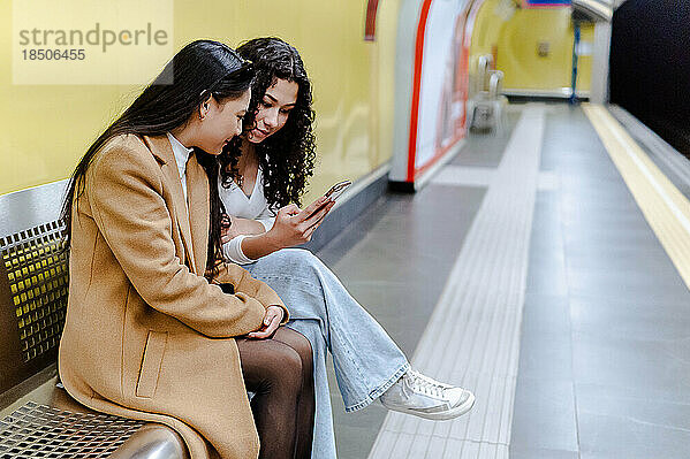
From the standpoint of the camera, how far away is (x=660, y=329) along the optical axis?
379 cm

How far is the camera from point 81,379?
1681mm

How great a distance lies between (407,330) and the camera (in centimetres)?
367

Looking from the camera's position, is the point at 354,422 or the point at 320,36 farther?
the point at 320,36

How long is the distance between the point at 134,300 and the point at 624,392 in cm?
212

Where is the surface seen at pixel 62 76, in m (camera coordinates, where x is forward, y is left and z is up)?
(2.36, 0.83, 0.45)

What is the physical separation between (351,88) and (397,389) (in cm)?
386

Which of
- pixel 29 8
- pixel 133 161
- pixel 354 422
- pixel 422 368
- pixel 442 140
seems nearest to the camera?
pixel 133 161

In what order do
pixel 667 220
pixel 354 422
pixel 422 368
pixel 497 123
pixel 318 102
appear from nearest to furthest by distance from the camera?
pixel 354 422 → pixel 422 368 → pixel 318 102 → pixel 667 220 → pixel 497 123

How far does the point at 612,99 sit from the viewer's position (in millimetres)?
22107

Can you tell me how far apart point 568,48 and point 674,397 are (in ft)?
73.6

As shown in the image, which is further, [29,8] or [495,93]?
[495,93]

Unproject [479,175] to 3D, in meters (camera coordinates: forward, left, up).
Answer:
(8.52, -1.44, 0.58)

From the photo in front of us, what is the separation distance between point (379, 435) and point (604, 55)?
20866 mm

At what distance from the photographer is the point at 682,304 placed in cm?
419

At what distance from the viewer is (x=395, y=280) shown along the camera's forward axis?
4.46m

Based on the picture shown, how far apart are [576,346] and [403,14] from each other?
4424 mm

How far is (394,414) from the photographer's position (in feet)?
9.32

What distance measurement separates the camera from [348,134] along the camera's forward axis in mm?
5672

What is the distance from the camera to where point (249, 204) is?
7.68 ft

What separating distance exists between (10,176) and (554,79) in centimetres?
2342

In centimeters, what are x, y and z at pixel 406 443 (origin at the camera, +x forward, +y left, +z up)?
(261, -20, -70)

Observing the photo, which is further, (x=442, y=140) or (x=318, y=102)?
(x=442, y=140)
